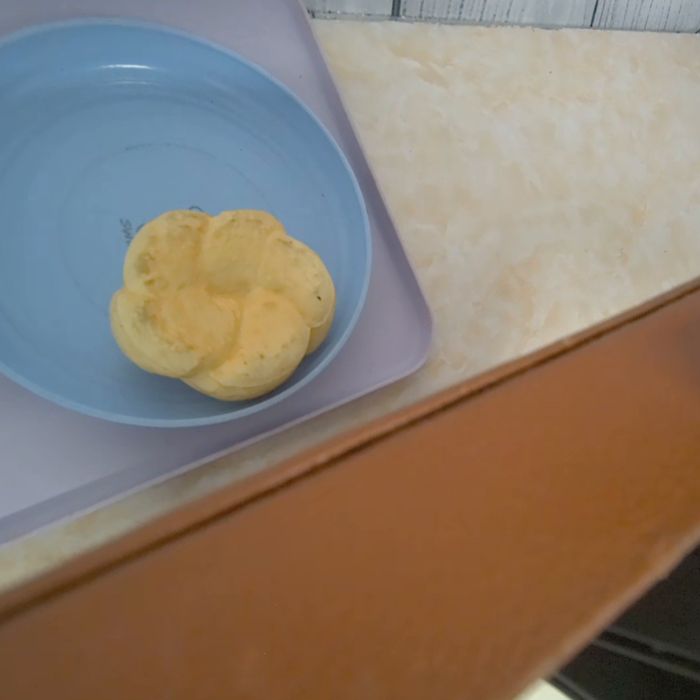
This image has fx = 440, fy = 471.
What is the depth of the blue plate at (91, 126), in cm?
21.4
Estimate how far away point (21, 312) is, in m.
0.20
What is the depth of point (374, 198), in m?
0.28
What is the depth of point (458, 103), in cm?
33.7
